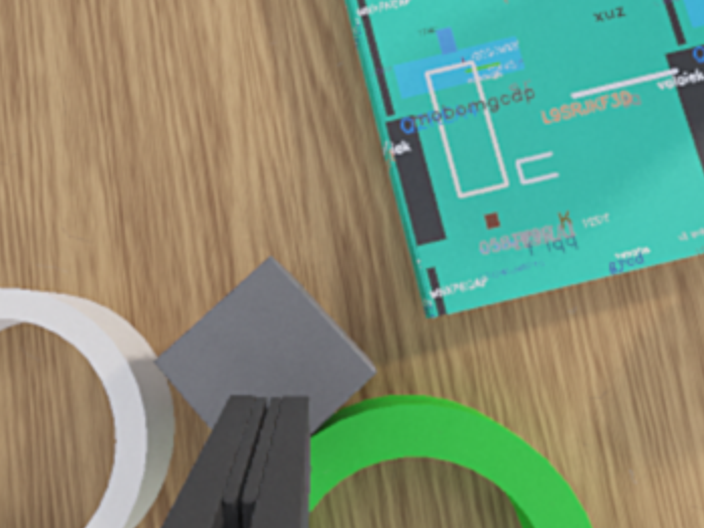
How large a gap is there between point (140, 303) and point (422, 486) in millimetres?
115

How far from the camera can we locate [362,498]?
0.17 m

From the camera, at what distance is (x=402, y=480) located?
0.563 feet

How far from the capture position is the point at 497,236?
16.8 centimetres

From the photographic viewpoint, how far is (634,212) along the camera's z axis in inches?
6.64

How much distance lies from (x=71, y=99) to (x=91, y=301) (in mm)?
75

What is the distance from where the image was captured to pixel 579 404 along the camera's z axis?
0.17 m

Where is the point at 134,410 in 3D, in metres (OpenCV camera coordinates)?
(-0.065, 0.044, 0.151)

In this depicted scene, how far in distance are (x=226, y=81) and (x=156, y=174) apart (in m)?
0.04

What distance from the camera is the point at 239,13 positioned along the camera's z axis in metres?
0.19

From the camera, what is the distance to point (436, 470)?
0.17 m

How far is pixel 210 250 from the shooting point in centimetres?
18.1

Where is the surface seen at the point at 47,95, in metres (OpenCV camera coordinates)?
(-0.113, -0.062, 0.189)
